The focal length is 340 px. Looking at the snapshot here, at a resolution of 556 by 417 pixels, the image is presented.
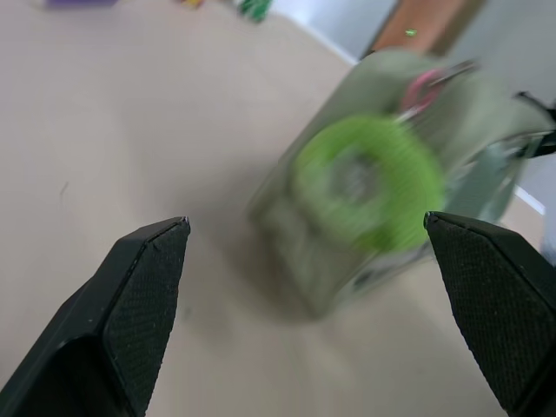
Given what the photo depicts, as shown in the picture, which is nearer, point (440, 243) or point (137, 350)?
point (137, 350)

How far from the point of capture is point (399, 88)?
17.4cm

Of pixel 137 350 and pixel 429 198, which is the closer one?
pixel 137 350

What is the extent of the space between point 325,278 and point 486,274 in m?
0.132

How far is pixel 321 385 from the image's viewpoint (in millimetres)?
192

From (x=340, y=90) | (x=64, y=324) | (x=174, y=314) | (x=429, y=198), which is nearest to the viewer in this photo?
(x=64, y=324)

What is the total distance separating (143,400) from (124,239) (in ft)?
0.115

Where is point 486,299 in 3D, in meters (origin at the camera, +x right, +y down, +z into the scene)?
(0.044, 0.020, 0.073)

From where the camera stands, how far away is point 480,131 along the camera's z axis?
15.7cm

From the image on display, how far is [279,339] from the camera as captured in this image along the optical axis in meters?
0.201

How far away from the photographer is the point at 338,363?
0.208m

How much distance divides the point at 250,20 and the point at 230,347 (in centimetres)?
70.3

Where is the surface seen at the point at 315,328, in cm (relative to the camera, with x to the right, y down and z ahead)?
(2.1, 7.8, 21.9)

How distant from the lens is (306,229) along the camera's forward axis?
20.4 centimetres

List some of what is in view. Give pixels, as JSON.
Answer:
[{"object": "plush ring", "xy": [369, 182]}]

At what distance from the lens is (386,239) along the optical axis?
0.148 meters

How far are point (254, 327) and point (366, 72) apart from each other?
6.10 inches

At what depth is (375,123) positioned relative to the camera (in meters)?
0.157
